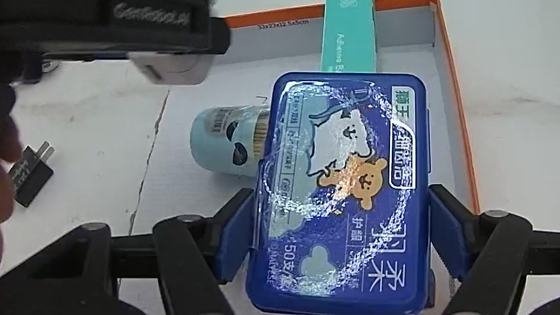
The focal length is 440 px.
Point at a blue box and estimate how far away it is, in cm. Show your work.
Location: (340, 219)
Edge pixels: (257, 194), (427, 195)
Apparent span = √((427 − 257)² + (195 − 194)²) = 170 px
Physical span ≈ 5.1 cm
Distance from the camera = focal length × physical span ÷ apparent span = 440 × 5.1 ÷ 170 = 13.2 cm
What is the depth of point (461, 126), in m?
0.238
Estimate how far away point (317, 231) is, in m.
0.123
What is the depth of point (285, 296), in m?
0.113
